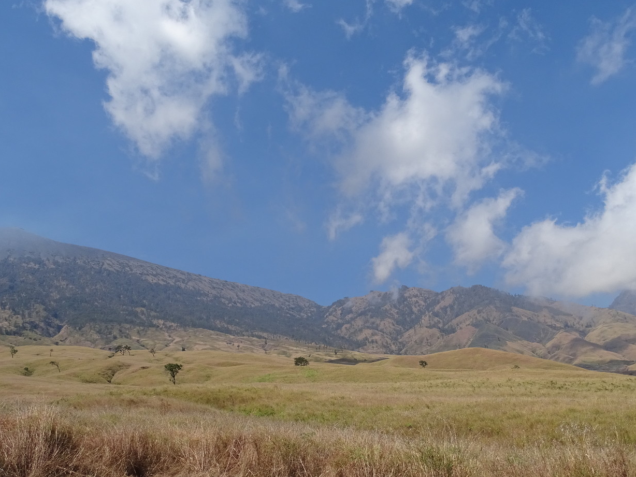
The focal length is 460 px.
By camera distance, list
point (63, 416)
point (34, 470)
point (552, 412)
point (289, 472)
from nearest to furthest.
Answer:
point (34, 470), point (289, 472), point (63, 416), point (552, 412)

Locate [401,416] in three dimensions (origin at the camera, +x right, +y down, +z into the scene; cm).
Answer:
(487, 1066, 2694)

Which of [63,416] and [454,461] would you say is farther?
[63,416]

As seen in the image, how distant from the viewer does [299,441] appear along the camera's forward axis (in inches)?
415

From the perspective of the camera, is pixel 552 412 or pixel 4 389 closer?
pixel 552 412

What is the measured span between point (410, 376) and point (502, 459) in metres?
59.9

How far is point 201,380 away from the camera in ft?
253

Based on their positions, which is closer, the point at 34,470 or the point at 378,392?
the point at 34,470

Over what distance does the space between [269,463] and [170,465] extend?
227 centimetres

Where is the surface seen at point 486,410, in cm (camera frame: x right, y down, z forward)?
(985, 1030, 2708)

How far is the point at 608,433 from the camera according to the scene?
19.7 metres

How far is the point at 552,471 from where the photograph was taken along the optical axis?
7.67 m

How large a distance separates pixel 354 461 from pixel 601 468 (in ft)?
13.5

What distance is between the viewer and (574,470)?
7411 millimetres

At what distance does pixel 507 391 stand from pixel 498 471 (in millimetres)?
35375

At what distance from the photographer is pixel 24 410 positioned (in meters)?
10.7

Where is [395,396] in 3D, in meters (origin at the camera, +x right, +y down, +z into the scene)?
(6.11, 12.86, 36.45)

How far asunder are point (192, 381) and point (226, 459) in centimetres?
7193

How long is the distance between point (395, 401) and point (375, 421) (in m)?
8.11

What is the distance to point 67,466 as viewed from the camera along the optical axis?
8.60 meters

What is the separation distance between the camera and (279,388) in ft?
147

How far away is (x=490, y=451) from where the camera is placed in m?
10.9

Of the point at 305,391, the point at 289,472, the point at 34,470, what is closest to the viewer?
the point at 34,470
